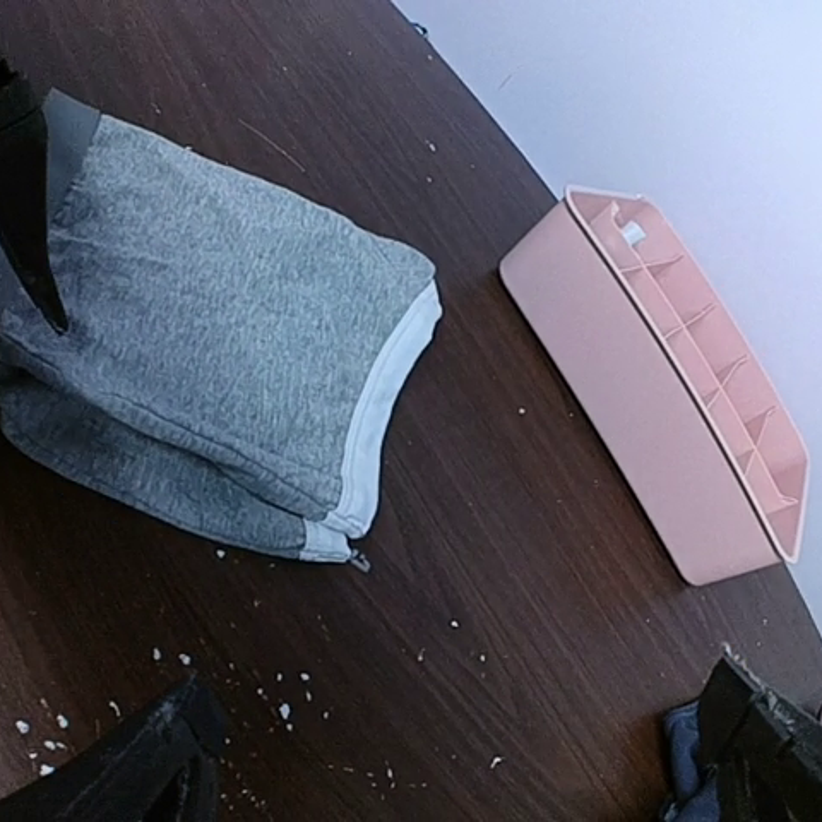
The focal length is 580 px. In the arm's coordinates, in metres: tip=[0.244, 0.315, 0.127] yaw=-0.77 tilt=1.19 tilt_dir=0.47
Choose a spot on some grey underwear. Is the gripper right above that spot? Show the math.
Grey underwear: at (190, 334)
Where the gripper would land: (246, 741)
Offset right in the image ≈ -0.056 m
Offset up in the image ≈ 0.143 m
Image right, in the arm's axes = (cos(yaw), sin(yaw)) = (cos(-0.77), sin(-0.77)) = (0.718, -0.696)
Image up, in the arm's axes = (-sin(yaw), cos(yaw)) = (0.696, 0.718)
Move = offset right × image right + offset up × image up = -0.056 × (0.718, -0.696) + 0.143 × (0.696, 0.718) = (0.059, 0.142) m
Goal = tip + move = (0.244, 0.315) + (0.059, 0.142) = (0.303, 0.457) m
Length of the move = √(0.059² + 0.142²) = 0.154 m
Lined up (within 0.02 m)? 0.154 ≥ 0.02, so no
